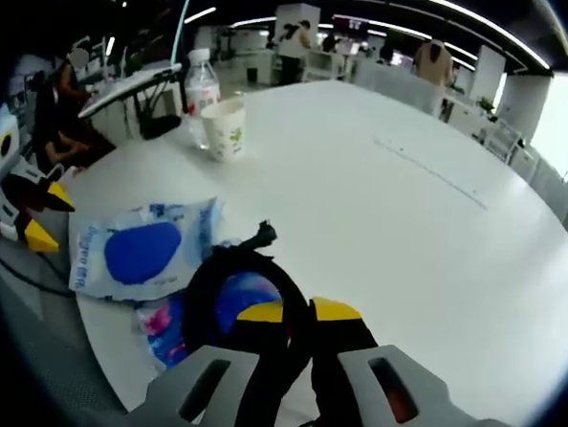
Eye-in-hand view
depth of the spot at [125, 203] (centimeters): 23
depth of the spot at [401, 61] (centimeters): 209
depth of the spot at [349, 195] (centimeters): 26
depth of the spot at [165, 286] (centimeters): 15
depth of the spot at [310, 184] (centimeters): 27
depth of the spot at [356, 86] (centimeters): 82
